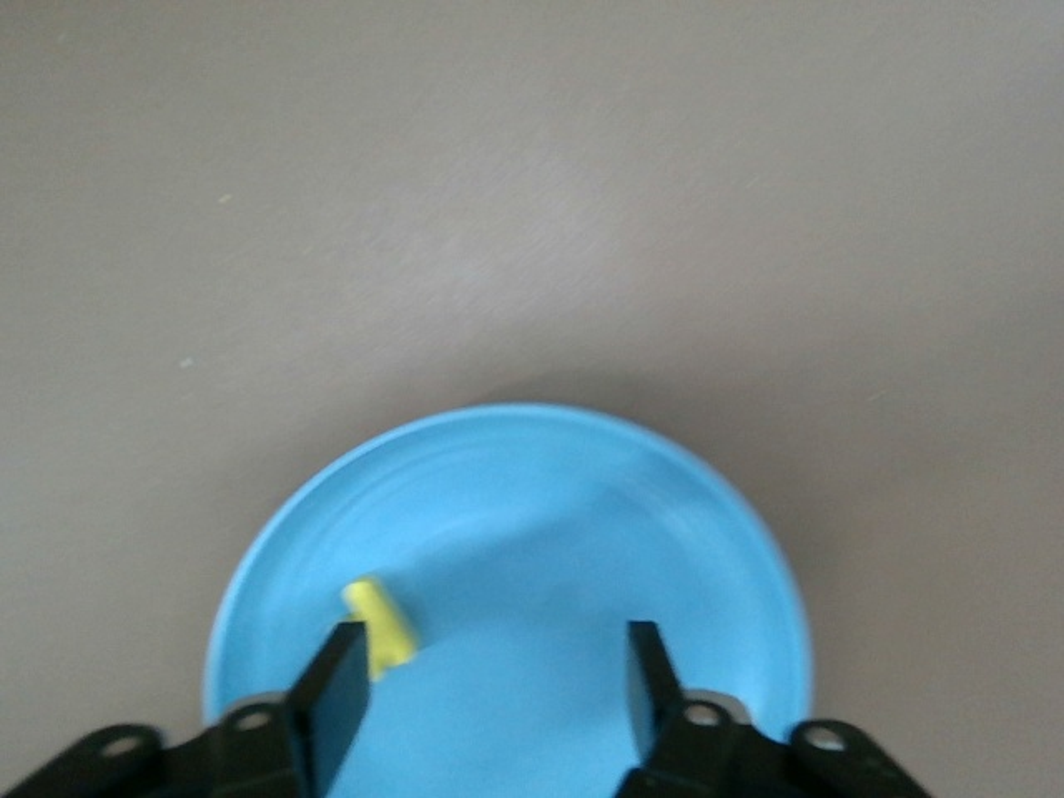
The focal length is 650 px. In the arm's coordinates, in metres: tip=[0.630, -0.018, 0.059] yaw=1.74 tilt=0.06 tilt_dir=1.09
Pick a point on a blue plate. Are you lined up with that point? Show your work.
Blue plate: at (522, 531)
Going straight down, the gripper lands at: (499, 560)
Offset right in the picture ≈ 0.009 m
Offset up in the picture ≈ 0.010 m
Picture right, in the arm's axes = (cos(yaw), sin(yaw)) = (cos(1.74), sin(1.74)) = (-0.168, 0.986)
Picture up, in the arm's axes = (-sin(yaw), cos(yaw)) = (-0.986, -0.168)
Move = offset right × picture right + offset up × picture up = 0.009 × (-0.168, 0.986) + 0.010 × (-0.986, -0.168) = (-0.011, 0.007) m
Goal = tip + move = (0.630, -0.018) + (-0.011, 0.007) = (0.619, -0.011) m
Distance to move = √((-0.011)² + 0.007²) = 0.013 m
Lined up (within 0.02 m)? 0.013 < 0.02, so yes
